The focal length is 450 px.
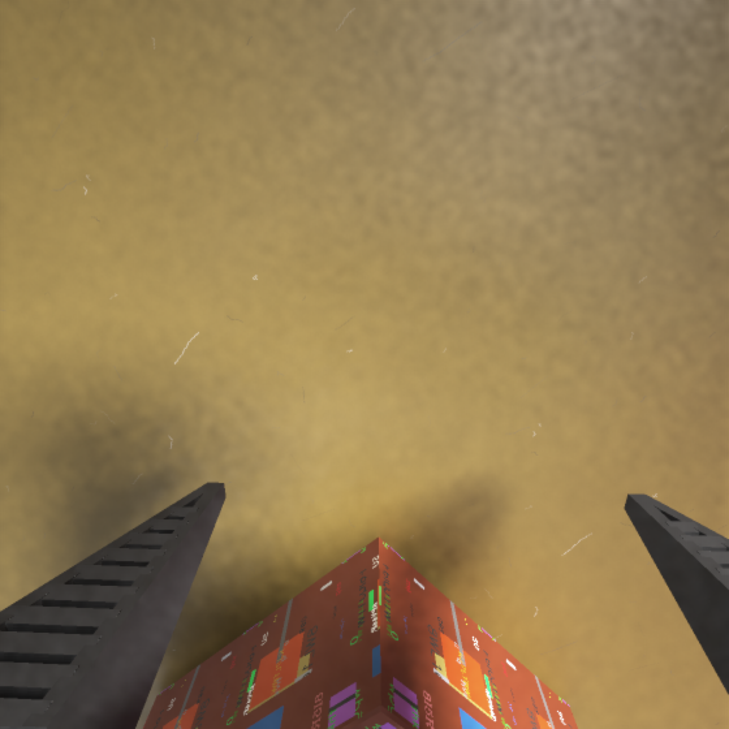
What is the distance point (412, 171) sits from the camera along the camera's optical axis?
120 mm

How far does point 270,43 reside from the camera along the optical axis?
0.111m

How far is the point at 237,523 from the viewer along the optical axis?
16.3cm

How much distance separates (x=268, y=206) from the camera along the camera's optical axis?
0.124 m

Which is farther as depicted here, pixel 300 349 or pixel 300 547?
pixel 300 547

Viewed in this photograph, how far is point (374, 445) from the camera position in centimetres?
15.1

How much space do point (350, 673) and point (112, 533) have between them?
0.333ft

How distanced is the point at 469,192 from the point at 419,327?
4.0 centimetres

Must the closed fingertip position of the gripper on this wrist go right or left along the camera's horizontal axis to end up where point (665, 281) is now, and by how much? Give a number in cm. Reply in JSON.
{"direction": "right", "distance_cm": 7.3}

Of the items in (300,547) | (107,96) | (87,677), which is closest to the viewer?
(87,677)

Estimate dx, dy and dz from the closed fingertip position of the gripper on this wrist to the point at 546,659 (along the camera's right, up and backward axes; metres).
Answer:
(0.061, -0.090, -0.076)

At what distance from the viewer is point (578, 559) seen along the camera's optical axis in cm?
16.6

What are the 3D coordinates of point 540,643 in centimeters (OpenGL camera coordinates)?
(7.2, -11.3, -18.2)

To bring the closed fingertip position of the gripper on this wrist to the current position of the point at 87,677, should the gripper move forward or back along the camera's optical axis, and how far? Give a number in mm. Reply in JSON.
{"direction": "back", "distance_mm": 50}

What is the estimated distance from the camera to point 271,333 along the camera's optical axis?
0.137 m

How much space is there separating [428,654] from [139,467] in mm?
113

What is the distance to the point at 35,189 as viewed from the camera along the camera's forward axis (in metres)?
0.124

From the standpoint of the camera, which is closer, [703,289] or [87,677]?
[87,677]

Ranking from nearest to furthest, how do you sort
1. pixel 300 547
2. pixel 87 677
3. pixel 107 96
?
1. pixel 87 677
2. pixel 107 96
3. pixel 300 547

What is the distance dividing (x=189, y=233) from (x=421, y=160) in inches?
2.65

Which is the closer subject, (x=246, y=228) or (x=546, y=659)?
(x=246, y=228)

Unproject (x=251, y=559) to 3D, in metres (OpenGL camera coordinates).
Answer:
(-0.042, -0.073, -0.169)

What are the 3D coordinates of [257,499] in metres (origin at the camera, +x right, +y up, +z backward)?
(-0.038, -0.048, -0.159)

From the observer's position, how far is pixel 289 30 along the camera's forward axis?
0.110 metres

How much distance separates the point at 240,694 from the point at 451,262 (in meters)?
0.159

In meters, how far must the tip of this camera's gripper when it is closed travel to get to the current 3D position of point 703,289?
0.102

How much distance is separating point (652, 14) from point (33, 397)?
0.670 feet
